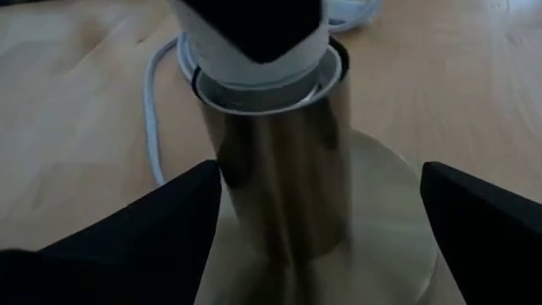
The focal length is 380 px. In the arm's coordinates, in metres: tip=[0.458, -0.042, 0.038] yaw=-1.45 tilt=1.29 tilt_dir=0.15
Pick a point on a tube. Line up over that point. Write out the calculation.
Tube: at (282, 169)
Where the gripper would land: (321, 177)
Gap right in the image ≈ -0.009 m
Gap up in the image ≈ -0.010 m (measured in the arm's xy plane; from this camera angle, the point appears above the landing spot)
Image right, in the arm's axes = (cos(yaw), sin(yaw)) = (cos(-1.45), sin(-1.45)) = (0.121, -0.993)
Image up, in the arm's axes = (-sin(yaw), cos(yaw)) = (0.993, 0.121)
Move = gap right × image right + gap up × image up = -0.009 × (0.121, -0.993) + (-0.010) × (0.993, 0.121) = (-0.011, 0.008) m
Goal = tip + move = (0.458, -0.042) + (-0.011, 0.008) = (0.447, -0.034) m
Distance to move = √((-0.011)² + 0.008²) = 0.014 m
Lined up before moving (within 0.02 m)? 0.014 < 0.02, so yes
